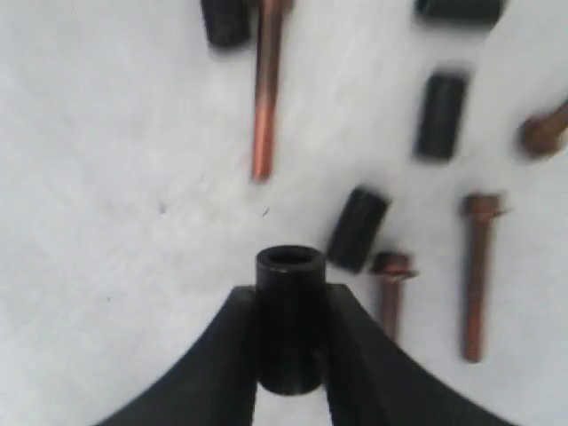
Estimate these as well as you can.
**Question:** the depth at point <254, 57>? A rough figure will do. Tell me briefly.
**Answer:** Approximately 223 millimetres.

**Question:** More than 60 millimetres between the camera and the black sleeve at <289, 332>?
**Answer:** Yes

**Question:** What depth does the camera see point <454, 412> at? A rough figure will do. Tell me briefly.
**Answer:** Close to 63 millimetres.

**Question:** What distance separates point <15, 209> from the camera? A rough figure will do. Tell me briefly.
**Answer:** It's about 198 millimetres away.

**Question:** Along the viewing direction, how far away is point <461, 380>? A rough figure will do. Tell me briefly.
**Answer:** Somewhere near 232 millimetres.

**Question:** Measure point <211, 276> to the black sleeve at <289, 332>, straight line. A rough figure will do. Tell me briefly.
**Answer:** Just about 115 millimetres.

